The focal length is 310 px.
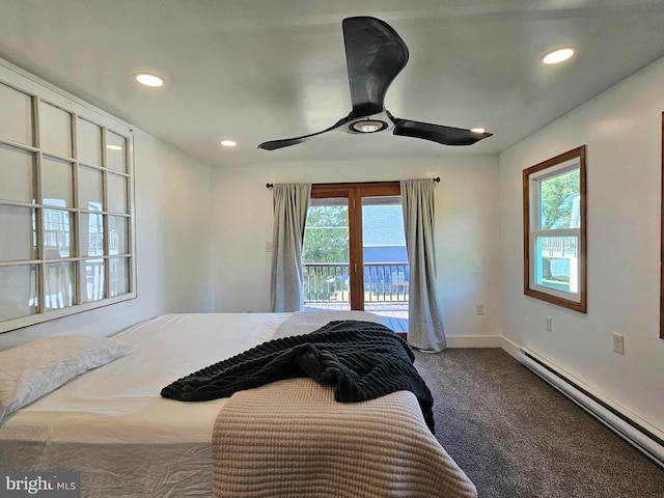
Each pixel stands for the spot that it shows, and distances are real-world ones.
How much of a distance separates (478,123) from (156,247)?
310 cm

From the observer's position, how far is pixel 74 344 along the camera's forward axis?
159cm

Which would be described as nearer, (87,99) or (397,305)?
(87,99)

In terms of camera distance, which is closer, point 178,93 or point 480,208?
point 178,93

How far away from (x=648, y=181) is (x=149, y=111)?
10.9 feet

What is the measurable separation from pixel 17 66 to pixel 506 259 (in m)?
4.33

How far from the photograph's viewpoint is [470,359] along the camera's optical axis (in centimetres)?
331

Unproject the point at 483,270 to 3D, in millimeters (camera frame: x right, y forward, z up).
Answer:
(1850, 3717, -259)

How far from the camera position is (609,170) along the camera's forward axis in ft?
6.87

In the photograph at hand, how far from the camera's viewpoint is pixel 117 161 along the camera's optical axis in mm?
2404

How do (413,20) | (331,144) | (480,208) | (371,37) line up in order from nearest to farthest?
1. (371,37)
2. (413,20)
3. (331,144)
4. (480,208)

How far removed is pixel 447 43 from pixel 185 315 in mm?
2734

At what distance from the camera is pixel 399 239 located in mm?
3824

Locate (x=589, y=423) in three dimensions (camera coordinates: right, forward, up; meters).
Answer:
(1.79, 2.12, -1.21)

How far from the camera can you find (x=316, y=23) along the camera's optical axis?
4.45ft

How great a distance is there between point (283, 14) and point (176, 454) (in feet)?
5.83

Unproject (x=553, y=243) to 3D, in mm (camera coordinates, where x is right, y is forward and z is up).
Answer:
(2039, 2811, 53)

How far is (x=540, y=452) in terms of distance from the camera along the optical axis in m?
1.86

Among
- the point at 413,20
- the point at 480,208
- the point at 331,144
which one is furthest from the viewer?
the point at 480,208

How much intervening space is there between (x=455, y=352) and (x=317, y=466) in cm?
295

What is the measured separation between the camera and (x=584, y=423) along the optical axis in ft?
6.97

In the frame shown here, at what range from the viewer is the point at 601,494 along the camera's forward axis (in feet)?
5.12

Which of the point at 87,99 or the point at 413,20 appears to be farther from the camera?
the point at 87,99
